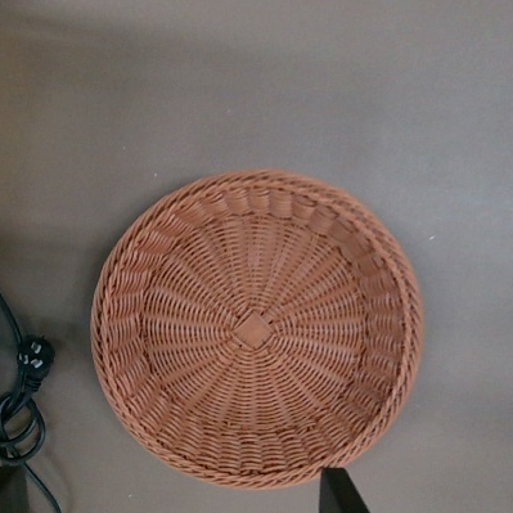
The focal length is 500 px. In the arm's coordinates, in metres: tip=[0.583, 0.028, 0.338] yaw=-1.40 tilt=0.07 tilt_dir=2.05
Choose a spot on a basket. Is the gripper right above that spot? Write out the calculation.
Basket: at (257, 314)
Spot straight below the gripper: (223, 306)
Offset right in the picture ≈ 0.033 m
Offset up in the picture ≈ -0.008 m
Picture right, in the arm's axes = (cos(yaw), sin(yaw)) = (cos(-1.40), sin(-1.40)) = (0.170, -0.985)
Picture up, in the arm's axes = (-sin(yaw), cos(yaw)) = (0.985, 0.170)
Move = offset right × picture right + offset up × picture up = 0.033 × (0.170, -0.985) + (-0.008) × (0.985, 0.170) = (-0.002, -0.034) m
Target = tip + move = (0.583, 0.028) + (-0.002, -0.034) = (0.581, -0.006) m
Length of the move = √((-0.002)² + (-0.034)²) = 0.034 m
Lined up (within 0.02 m)? 0.034 ≥ 0.02, so no
